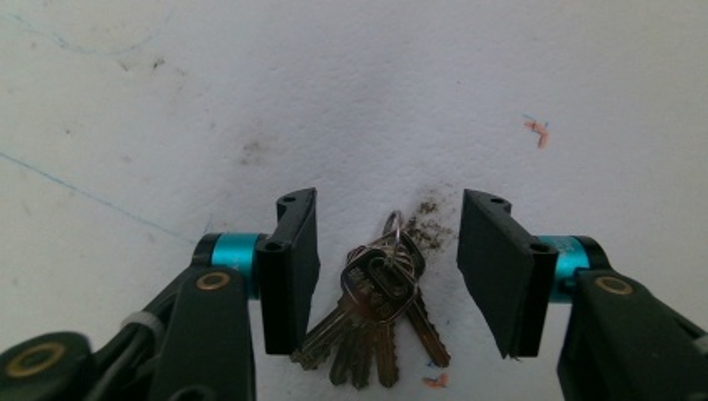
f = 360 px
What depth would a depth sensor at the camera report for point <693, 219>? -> ~12.7 centimeters
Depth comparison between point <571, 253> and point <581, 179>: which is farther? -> Point <581, 179>
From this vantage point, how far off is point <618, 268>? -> ~12.8 centimeters
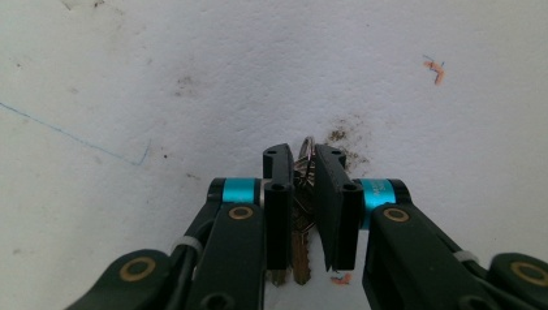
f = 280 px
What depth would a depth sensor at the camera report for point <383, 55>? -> ~12.0 centimeters
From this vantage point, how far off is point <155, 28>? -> ~12.4 centimeters
